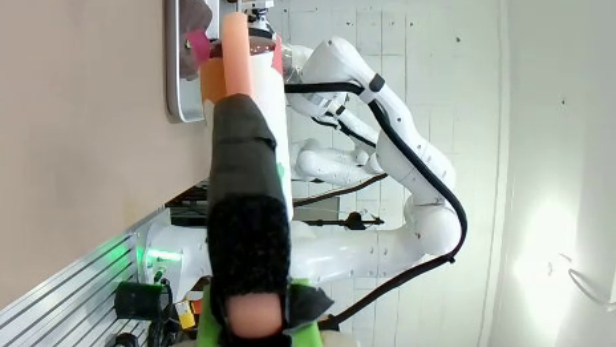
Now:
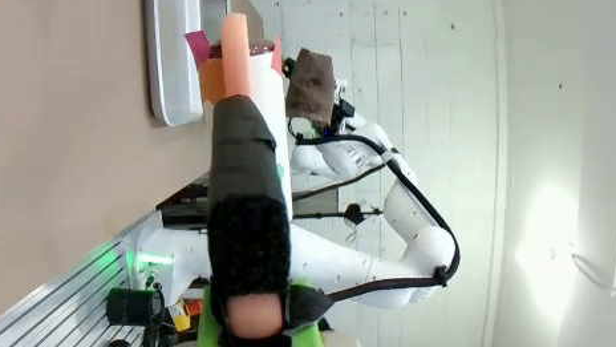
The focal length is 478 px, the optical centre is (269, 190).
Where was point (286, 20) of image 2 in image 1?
[293, 27]
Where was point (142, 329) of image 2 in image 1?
[148, 323]
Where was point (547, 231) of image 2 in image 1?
[545, 246]
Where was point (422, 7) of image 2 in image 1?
[429, 19]
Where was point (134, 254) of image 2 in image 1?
[144, 249]
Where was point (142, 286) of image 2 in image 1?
[150, 281]
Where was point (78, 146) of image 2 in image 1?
[102, 135]
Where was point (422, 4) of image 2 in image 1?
[429, 16]
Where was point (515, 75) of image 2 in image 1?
[519, 90]
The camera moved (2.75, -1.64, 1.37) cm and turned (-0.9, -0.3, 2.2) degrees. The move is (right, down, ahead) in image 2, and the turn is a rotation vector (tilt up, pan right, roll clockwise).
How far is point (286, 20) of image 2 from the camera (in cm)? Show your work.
In image 1: (293, 27)
Lens distortion: too large to triangulate
Estimated depth ~ 387.1 cm
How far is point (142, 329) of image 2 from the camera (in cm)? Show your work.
In image 1: (148, 323)
Lens distortion: too large to triangulate
Estimated depth ~ 108.6 cm
